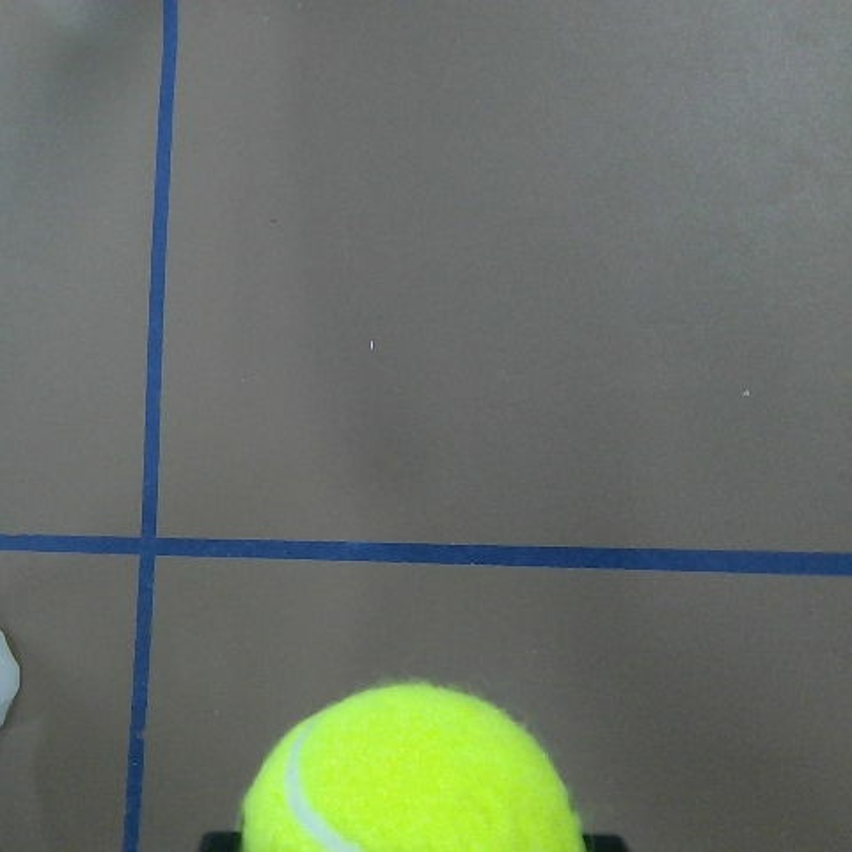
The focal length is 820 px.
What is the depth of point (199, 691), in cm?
44.9
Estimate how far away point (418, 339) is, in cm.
43.6
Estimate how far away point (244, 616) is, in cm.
44.7
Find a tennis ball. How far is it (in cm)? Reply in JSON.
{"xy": [405, 767], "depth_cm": 13.7}
